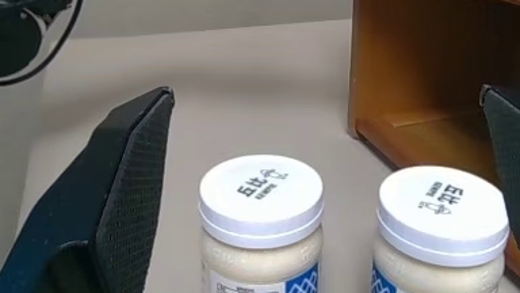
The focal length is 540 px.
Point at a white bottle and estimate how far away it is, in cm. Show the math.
Position in the image: (444, 223)
Edge pixels: (375, 249), (502, 261)
Size in pixels = √((502 − 375)² + (261 − 249)²) = 128 px
Physical size ≈ 5.2 cm
Depth = focal length × physical size ÷ size in pixels = 540 × 5.2 ÷ 128 = 21.9 cm
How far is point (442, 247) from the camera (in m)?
0.209
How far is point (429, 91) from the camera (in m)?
0.467
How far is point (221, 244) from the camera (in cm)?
22.8
